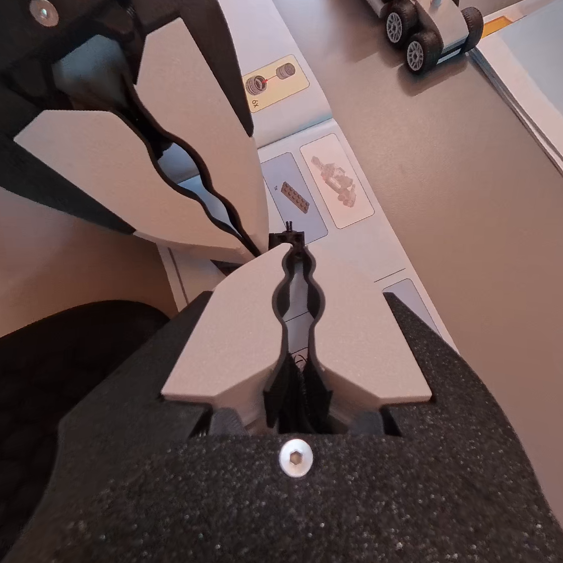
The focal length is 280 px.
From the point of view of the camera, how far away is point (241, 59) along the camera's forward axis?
177 millimetres

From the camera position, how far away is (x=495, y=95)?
152 mm

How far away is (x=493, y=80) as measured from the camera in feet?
0.50

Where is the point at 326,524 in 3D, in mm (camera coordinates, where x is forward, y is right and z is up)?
(45, 7, -37)

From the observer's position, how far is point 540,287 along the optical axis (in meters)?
0.14

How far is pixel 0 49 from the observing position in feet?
0.24

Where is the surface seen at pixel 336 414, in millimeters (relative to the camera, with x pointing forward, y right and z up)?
(75, 15, -35)

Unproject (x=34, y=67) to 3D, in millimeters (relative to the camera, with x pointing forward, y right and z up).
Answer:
(80, -68, 60)

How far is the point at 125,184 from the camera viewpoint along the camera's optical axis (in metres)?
0.10

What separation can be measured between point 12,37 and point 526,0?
26.6 cm

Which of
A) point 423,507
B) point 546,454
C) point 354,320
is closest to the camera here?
point 423,507

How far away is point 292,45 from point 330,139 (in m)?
0.07

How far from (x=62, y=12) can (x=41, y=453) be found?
16.7cm

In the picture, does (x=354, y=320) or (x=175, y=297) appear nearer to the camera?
(x=354, y=320)

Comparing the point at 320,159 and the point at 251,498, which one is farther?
the point at 320,159

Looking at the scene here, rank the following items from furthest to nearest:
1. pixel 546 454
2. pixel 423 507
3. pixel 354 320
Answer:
pixel 546 454 > pixel 354 320 > pixel 423 507

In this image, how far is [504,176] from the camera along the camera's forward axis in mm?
145

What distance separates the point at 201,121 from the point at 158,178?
0.086 ft

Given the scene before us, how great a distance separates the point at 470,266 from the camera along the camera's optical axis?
141mm

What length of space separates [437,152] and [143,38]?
14.9cm

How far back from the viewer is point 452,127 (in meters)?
0.15

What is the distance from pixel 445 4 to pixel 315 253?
164 millimetres
